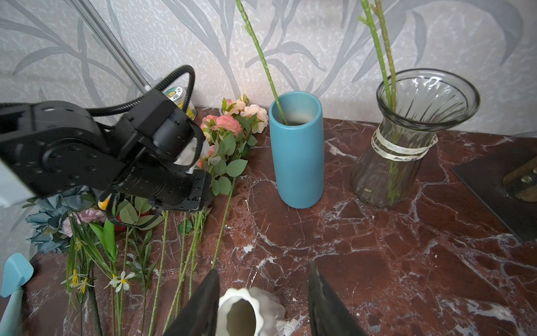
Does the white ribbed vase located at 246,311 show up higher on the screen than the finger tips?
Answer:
No.
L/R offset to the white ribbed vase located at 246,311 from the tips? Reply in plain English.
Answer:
Just about 1.7 centimeters left.
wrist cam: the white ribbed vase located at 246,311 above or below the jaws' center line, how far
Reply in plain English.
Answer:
Moving 11.8 centimeters down aligns it.
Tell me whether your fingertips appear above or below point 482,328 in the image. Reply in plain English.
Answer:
The fingertips appear above point 482,328 in the image.
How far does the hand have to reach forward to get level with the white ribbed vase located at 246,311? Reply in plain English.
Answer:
4.9 centimeters more.
